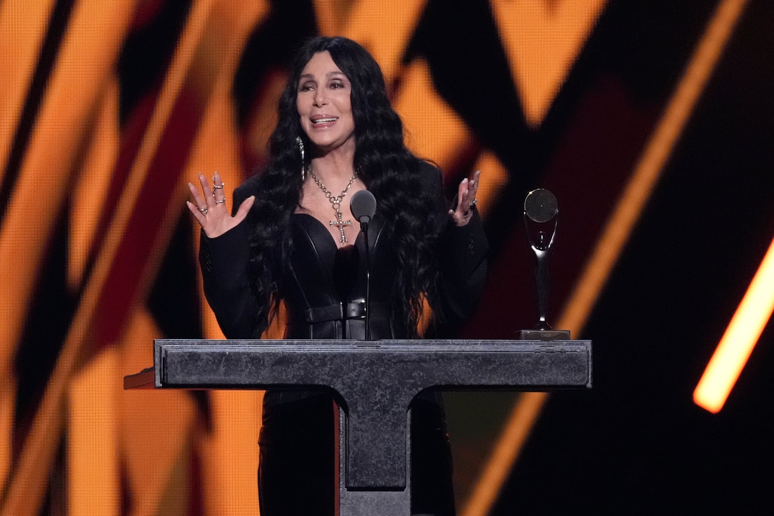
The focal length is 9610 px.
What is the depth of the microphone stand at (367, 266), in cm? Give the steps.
Opposite edges: (364, 221), (368, 340)
Real size across the line of sight ~ 29.5 cm
Size in pixels = sqrt((368 - 364)**2 + (340 - 221)**2) = 119 px
Depth = focal length * real size / size in pixels = 9610 * 29.5 / 119 = 2382.3 cm
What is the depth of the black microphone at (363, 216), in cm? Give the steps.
Opposite edges: (365, 190), (365, 340)
Real size across the line of sight ~ 37.2 cm
Size in pixels = 340 - 190 = 150 px
Depth = focal length * real size / size in pixels = 9610 * 37.2 / 150 = 2383.3 cm
